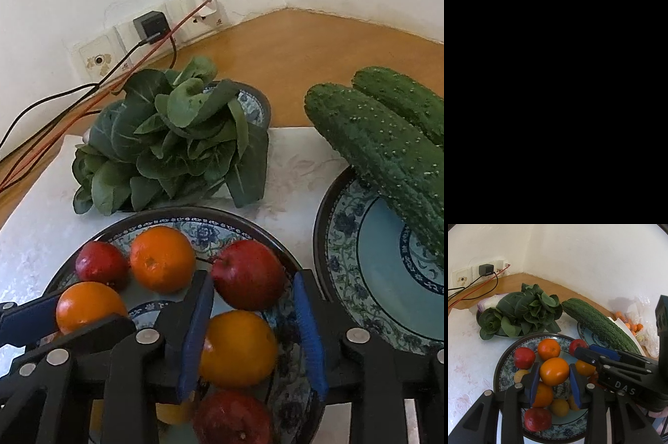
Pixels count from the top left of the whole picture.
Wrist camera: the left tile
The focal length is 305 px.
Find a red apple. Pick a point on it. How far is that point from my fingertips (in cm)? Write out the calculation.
Where the fingertips would meet: pixel (258, 284), depth ≈ 12.9 cm
Red apple: pixel (250, 281), depth ≈ 11.9 cm
Ahead = object depth - fingertip depth = 11.9 - 12.9 = -1.0 cm
Right of the fingertips ≈ -0.3 cm
Down from the fingertips ≈ -0.4 cm
Distance = √(ahead² + right² + down²) = √((-1.0)² + (-0.3)² + (-0.4)²) = 1.1 cm
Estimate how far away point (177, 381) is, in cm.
6.4
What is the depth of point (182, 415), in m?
0.10
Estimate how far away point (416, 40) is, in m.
0.33
